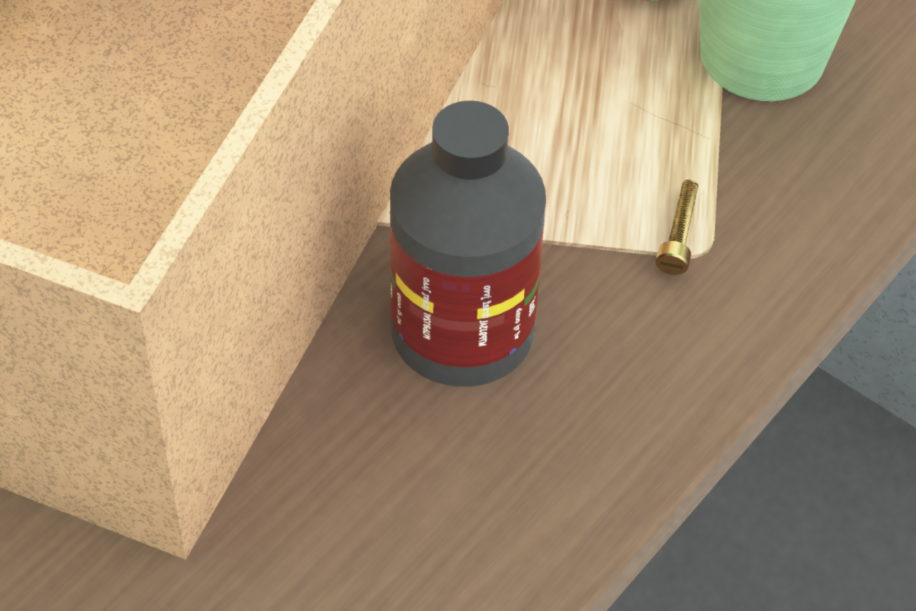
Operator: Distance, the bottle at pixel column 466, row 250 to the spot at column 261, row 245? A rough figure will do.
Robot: My estimate is 8 centimetres.
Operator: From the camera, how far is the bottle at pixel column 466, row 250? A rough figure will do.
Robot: Somewhere near 77 centimetres.
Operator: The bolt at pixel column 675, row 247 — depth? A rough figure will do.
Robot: The bolt at pixel column 675, row 247 sits about 87 centimetres away.
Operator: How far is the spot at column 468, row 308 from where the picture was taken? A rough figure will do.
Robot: Approximately 80 centimetres.
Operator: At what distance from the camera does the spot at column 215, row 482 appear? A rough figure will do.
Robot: That's 80 centimetres.
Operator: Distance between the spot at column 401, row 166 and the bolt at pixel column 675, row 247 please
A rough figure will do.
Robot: It's about 15 centimetres.
